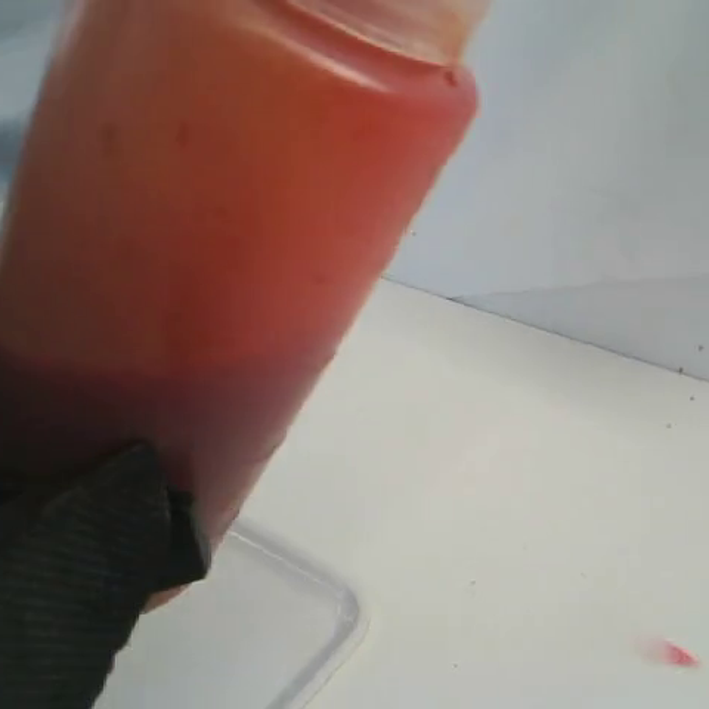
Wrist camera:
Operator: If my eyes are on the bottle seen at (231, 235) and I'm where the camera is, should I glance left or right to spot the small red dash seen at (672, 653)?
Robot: Right
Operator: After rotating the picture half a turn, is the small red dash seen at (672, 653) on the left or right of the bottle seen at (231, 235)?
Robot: Left
